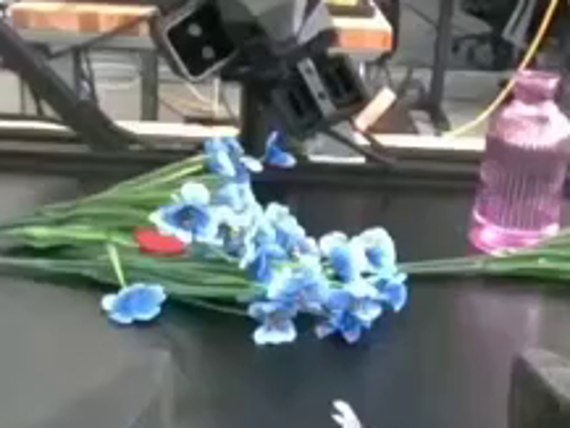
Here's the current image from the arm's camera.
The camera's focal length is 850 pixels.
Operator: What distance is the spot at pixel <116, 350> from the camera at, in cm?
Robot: 43.0
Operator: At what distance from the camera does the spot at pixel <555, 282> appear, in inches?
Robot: 21.0
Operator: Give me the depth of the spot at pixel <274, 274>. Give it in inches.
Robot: 18.3
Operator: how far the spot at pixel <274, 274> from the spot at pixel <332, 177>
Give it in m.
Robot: 0.258
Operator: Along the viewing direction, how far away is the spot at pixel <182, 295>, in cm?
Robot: 48.7
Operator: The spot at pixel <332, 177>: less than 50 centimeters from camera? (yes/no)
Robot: no
